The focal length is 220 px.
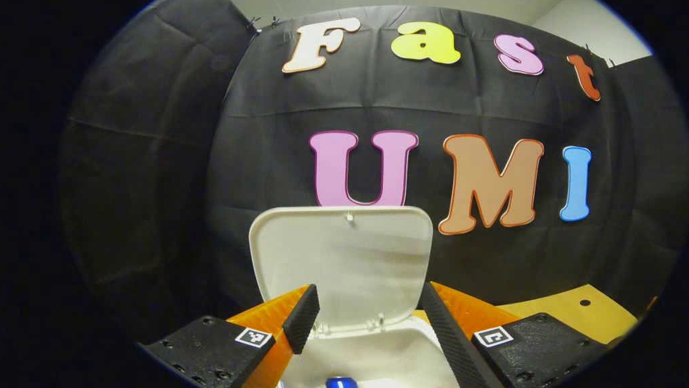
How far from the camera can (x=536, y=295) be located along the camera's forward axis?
1.474ft

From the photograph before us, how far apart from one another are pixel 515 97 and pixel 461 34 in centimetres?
31.5

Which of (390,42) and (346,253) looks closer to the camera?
(346,253)

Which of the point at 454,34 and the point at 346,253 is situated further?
the point at 454,34

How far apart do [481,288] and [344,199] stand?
1.816 ft

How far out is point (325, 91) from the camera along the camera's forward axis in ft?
1.913

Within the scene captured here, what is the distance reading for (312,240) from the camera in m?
0.189

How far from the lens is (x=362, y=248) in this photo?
0.199 m

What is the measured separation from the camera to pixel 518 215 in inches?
18.43

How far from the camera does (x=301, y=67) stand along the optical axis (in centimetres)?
60.4

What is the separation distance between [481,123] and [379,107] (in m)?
0.294

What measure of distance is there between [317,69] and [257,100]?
241mm

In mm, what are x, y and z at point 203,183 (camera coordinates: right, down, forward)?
(-504, -33, 636)

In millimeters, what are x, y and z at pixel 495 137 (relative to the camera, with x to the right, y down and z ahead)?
(410, -175, 457)

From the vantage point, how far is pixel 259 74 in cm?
64.0

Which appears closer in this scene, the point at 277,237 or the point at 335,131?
the point at 277,237

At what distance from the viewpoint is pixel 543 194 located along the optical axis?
430mm
